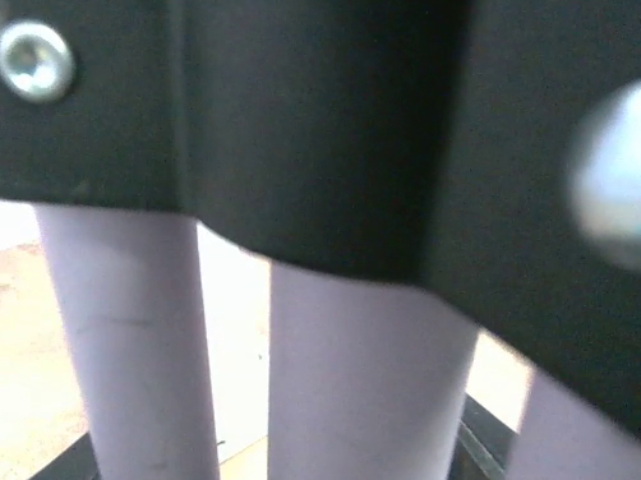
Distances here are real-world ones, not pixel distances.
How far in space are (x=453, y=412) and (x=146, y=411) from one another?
0.031m

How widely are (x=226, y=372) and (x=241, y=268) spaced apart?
0.198 m

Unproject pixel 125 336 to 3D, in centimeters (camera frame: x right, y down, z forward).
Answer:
(-1.8, 0.9, 4.6)

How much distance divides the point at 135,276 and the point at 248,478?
14.07 inches

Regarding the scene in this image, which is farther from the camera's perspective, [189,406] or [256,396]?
[256,396]

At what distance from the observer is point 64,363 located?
0.437 m

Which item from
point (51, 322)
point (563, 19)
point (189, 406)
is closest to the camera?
point (563, 19)

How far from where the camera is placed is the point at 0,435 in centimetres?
35.9

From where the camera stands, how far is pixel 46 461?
34.6 centimetres

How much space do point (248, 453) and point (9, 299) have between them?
1.064ft

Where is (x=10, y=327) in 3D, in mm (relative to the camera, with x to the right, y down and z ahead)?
(-305, 86, 471)

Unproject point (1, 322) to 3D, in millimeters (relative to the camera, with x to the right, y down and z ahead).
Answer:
(-319, 83, 478)

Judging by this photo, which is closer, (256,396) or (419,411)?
(419,411)

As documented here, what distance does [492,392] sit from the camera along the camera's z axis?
476 mm

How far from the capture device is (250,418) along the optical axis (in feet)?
1.341

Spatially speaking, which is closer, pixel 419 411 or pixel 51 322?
pixel 419 411

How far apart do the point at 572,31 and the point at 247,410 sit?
42.1 cm

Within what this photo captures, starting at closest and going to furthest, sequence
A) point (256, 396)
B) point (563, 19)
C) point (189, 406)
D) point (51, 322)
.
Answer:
1. point (563, 19)
2. point (189, 406)
3. point (256, 396)
4. point (51, 322)

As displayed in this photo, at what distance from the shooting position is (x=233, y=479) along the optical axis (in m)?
0.355

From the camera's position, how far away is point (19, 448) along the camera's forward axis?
35.1cm

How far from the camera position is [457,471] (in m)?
0.066

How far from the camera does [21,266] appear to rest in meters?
0.575

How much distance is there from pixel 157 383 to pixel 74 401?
41.4 centimetres
